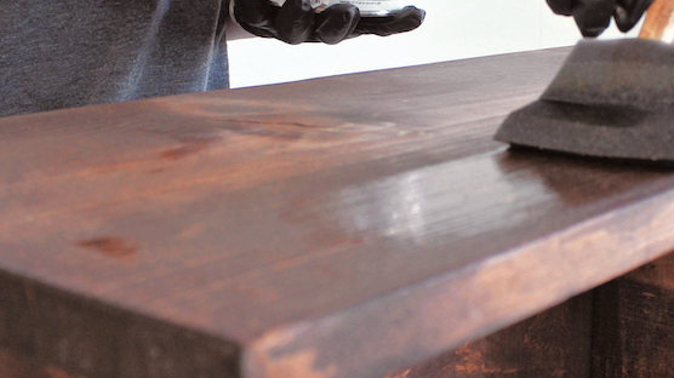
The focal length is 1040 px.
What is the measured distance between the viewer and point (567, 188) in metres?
0.49

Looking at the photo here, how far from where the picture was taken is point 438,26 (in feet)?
8.83

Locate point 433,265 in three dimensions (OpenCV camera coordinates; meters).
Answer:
(0.04, 0.03, 0.38)

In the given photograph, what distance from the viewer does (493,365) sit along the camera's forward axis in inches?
39.7

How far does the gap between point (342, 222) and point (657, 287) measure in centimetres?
66

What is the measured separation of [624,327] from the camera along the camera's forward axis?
1057 millimetres

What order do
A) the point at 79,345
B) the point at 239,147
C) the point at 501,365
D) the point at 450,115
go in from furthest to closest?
the point at 501,365 > the point at 450,115 > the point at 239,147 > the point at 79,345

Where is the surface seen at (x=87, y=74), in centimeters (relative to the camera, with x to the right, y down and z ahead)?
(-27, -13, 115)

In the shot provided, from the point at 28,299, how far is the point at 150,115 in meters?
0.35

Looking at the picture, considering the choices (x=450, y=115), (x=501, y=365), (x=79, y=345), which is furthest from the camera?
(x=501, y=365)

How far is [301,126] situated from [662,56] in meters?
0.23

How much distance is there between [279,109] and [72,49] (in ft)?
1.55

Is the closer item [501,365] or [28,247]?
[28,247]

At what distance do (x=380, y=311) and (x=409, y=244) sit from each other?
0.07m

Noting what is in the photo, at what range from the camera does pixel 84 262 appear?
0.39 metres

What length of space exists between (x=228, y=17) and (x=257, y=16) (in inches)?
5.5

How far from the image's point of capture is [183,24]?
1.26 metres

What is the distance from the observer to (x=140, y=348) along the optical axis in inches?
13.4

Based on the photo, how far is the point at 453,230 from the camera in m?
0.42

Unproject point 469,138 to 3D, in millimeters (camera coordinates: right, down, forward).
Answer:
(81, -31, 629)

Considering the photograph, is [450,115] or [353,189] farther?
[450,115]

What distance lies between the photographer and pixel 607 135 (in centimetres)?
55
